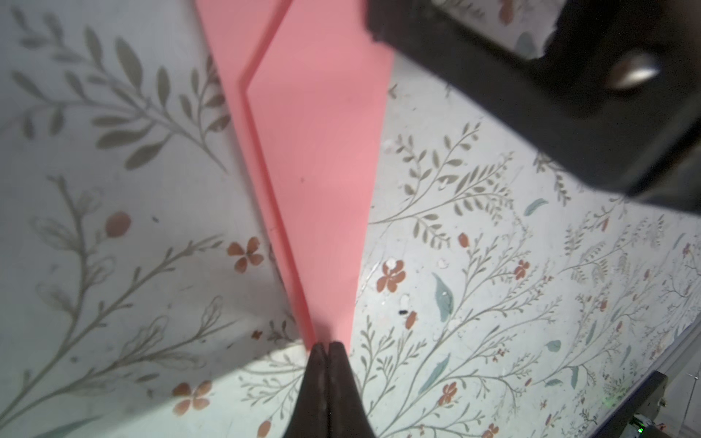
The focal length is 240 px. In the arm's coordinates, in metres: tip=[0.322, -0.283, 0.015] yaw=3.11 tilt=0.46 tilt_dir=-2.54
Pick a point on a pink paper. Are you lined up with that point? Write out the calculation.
Pink paper: at (303, 66)
Going straight down, the gripper lands at: (319, 341)
Error right in the picture ≈ -0.005 m
Error up in the picture ≈ 0.098 m
Picture right, in the arm's axes = (cos(yaw), sin(yaw)) = (cos(3.11), sin(3.11)) = (-1.000, 0.032)
Picture up, in the arm's axes = (-sin(yaw), cos(yaw)) = (-0.032, -1.000)
Move = error right × picture right + error up × picture up = -0.005 × (-1.000, 0.032) + 0.098 × (-0.032, -1.000) = (0.002, -0.098) m
Goal = tip + move = (0.322, -0.283) + (0.002, -0.098) = (0.324, -0.381) m
Distance to move = √(0.002² + (-0.098)²) = 0.098 m
Lined up (within 0.02 m)? 0.098 ≥ 0.02, so no
